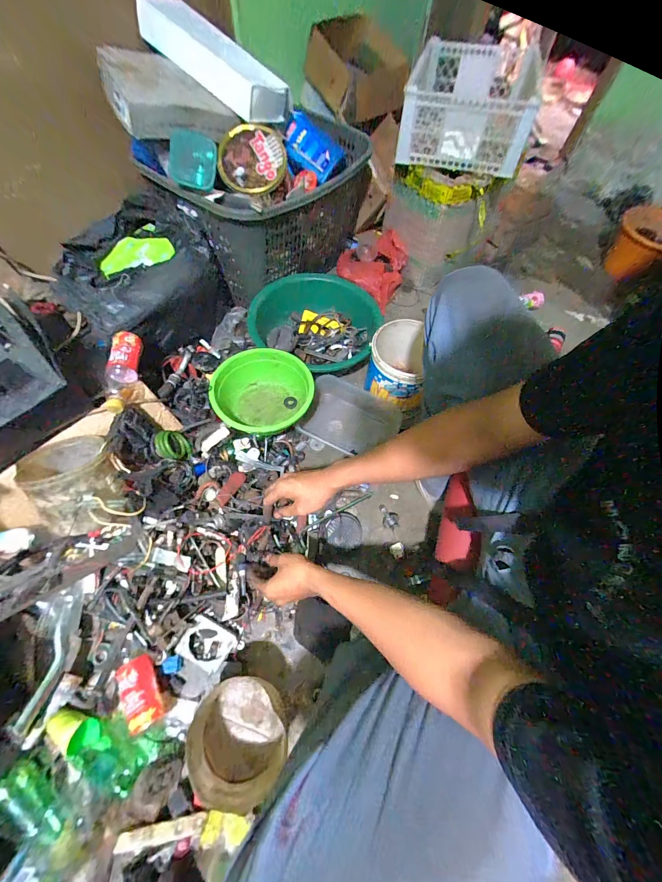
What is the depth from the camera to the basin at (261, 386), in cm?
75.3
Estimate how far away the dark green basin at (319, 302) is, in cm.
92.6
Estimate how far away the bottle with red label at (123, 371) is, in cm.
67.5
